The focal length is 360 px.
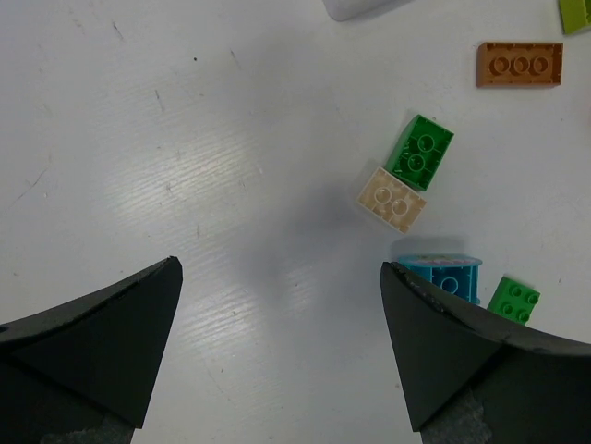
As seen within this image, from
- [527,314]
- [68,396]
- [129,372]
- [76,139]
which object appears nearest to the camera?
[68,396]

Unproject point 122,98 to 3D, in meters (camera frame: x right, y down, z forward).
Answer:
(-0.128, -0.093, 0.266)

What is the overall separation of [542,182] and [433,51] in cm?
14.2

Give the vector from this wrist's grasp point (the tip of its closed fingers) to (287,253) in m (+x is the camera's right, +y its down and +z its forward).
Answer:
(0.001, 0.006, 0.138)

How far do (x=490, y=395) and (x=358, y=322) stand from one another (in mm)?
236

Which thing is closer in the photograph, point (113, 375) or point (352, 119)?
point (113, 375)

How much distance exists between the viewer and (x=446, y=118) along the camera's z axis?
0.287m

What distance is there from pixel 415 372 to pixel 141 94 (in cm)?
25.9

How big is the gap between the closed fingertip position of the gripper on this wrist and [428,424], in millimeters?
76

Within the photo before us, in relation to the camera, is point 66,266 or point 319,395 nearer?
point 66,266

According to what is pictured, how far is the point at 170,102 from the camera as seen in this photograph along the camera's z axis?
269 mm

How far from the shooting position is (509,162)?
294mm

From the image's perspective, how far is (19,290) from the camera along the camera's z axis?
0.900ft

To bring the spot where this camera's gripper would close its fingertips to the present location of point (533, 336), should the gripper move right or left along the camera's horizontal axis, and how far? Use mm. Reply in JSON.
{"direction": "right", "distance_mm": 57}

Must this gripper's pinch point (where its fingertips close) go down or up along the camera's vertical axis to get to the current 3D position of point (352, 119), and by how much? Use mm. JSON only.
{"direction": "up", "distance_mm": 99}

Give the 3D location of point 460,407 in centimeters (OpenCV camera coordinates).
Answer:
(3.7, 4.1, 8.0)

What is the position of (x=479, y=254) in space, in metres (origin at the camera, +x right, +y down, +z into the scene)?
(0.155, 0.026, 0.300)

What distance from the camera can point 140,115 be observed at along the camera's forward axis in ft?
0.881

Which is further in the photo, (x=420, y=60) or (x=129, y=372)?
(x=420, y=60)

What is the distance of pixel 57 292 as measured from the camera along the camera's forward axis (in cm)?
27.7

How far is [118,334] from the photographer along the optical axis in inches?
3.91

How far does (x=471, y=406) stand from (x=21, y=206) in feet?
1.031

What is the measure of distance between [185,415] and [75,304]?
243 mm

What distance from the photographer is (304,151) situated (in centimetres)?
28.1

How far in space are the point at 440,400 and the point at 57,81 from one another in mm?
309

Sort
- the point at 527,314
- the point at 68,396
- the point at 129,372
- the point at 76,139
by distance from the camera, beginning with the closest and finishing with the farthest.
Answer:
the point at 68,396 → the point at 129,372 → the point at 76,139 → the point at 527,314

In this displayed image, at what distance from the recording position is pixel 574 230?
0.305 meters
